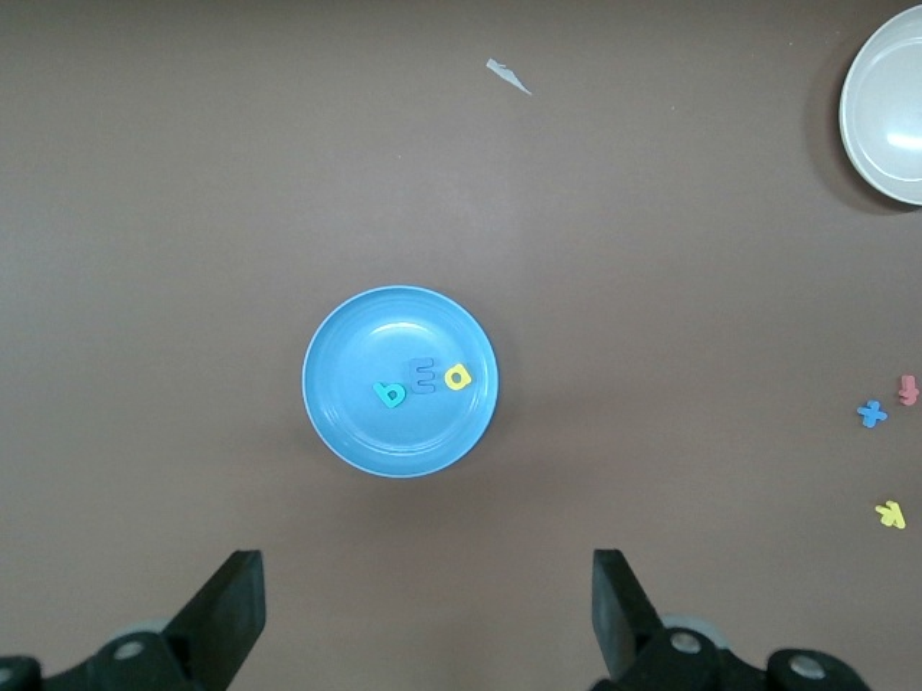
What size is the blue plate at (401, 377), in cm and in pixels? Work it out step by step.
Actual size ≈ 19.6 cm
Edges: (303, 382), (497, 382)
Size in the image = 497 - 303 = 194 px
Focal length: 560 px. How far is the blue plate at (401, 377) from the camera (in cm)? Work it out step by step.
Depth = focal length * actual size / size in the image = 560 * 19.6 / 194 = 56.6 cm
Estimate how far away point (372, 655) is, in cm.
62.4
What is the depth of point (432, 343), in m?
0.581
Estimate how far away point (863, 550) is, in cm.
63.4
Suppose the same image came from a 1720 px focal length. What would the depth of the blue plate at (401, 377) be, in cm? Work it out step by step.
Depth = focal length * actual size / size in the image = 1720 * 19.6 / 194 = 173.8 cm
